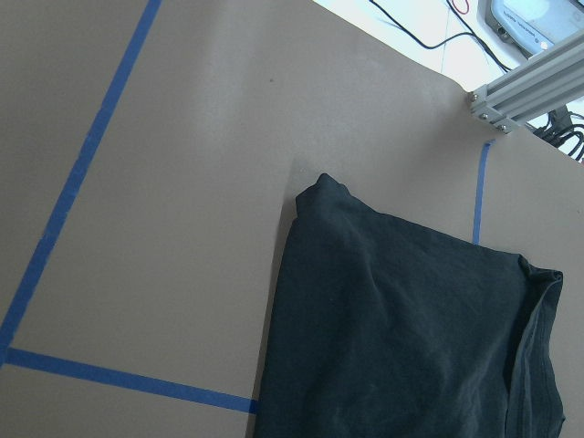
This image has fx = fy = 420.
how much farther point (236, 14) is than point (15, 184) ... 113mm.
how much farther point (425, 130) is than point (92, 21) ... 140mm.
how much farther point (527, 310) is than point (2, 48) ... 170mm.
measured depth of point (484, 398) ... 428mm.
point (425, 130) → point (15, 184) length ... 403mm.
